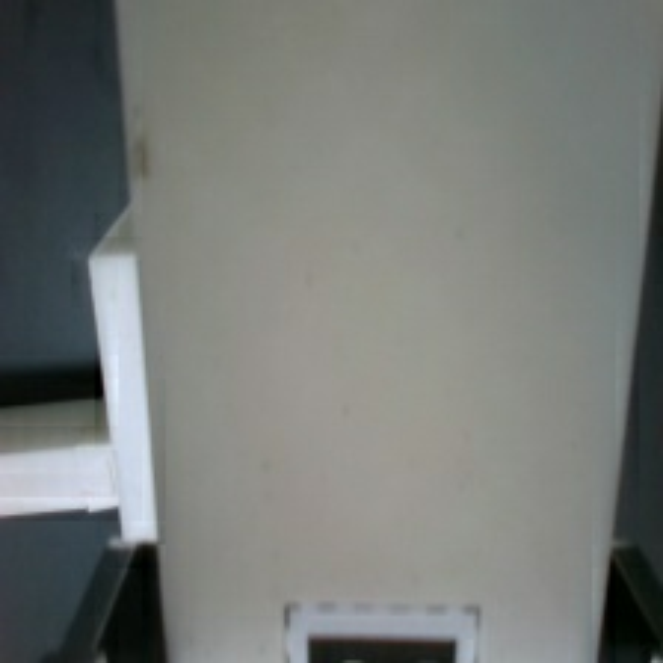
- camera-to-point at (x=66, y=475) distance: 24 centimeters
- range delta the point at (x=631, y=466) minus the point at (x=7, y=140): 5 centimeters
- the point at (x=31, y=398) depth (from camera): 26 centimeters
- real distance the point at (x=113, y=196) to the point at (x=631, y=466): 30 centimeters
- the point at (x=113, y=196) range from camera: 24 centimeters
- the point at (x=66, y=439) depth (from camera): 24 centimeters
